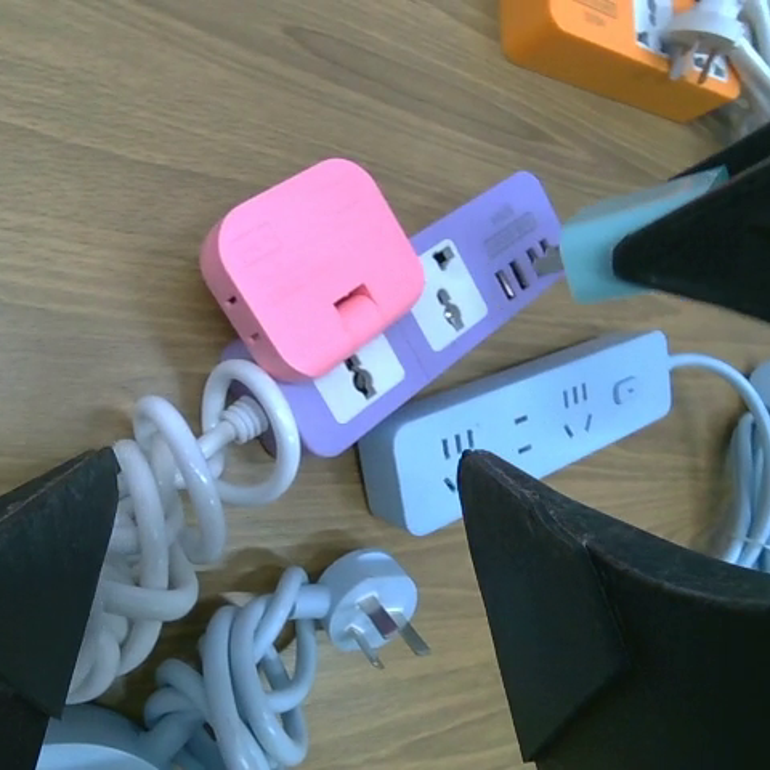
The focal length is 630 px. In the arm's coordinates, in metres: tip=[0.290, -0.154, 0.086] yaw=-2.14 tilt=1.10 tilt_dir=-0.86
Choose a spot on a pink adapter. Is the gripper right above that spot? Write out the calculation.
Pink adapter: at (310, 265)
Going straight down, the gripper lands at: (207, 466)
Offset right in the image ≈ 0.020 m
Offset up in the image ≈ 0.059 m
Image right, in the arm's axes = (cos(yaw), sin(yaw)) = (cos(-2.14), sin(-2.14)) = (-0.539, -0.842)
Image up, in the arm's axes = (-sin(yaw), cos(yaw)) = (0.842, -0.539)
Move = offset right · image right + offset up · image up = 0.020 · (-0.539, -0.842) + 0.059 · (0.842, -0.539) = (0.039, -0.049) m
Target = tip + move = (0.290, -0.154) + (0.039, -0.049) = (0.329, -0.203) m
Distance to move = √(0.039² + (-0.049)²) = 0.063 m
Lined up (within 0.02 m)? 0.063 ≥ 0.02, so no
